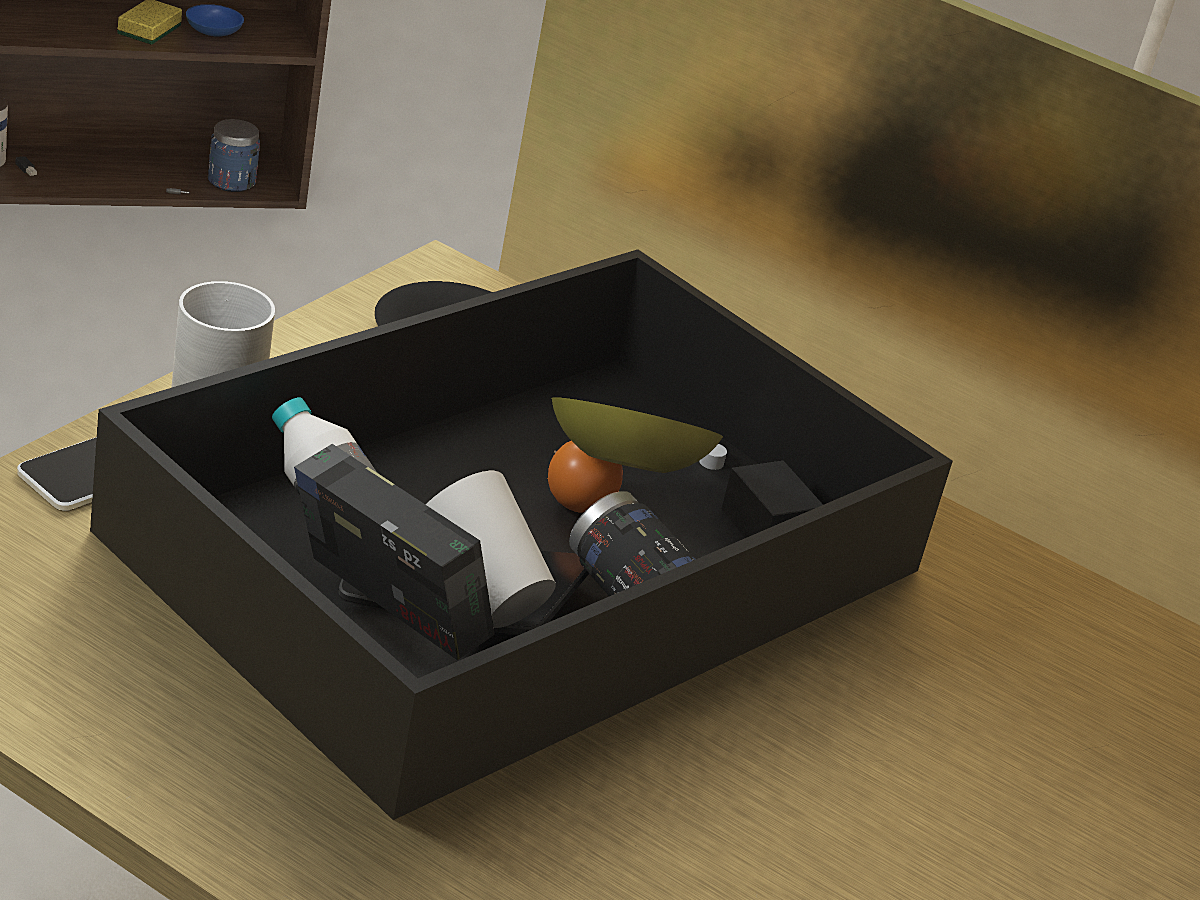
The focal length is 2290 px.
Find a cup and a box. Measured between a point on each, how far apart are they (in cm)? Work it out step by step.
Cup: at (500, 544), depth ≈ 176.2 cm
Box: at (765, 496), depth ≈ 200.8 cm
Offset in the image plane ≈ 22.4 cm
Depth offset = 200.8 − 176.2 = 24.6 cm
Distance = √(offset in the image plane² + depth offset²) = √(22.4² + 24.6²) = 33.3 cm
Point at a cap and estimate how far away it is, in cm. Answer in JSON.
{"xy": [715, 458], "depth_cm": 210.8}
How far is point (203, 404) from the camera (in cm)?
187.5
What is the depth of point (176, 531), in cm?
177.5
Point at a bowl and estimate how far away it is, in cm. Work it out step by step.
Position in the image: (633, 436)
Edges: (558, 421), (706, 455)
Apparent span = √((706 − 558)² + (455 − 421)²) = 152 px
True span ≈ 12.7 cm
Depth = focal length × true span ÷ apparent span = 2290 × 12.7 ÷ 152 = 191.3 cm
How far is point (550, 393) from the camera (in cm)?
217.4
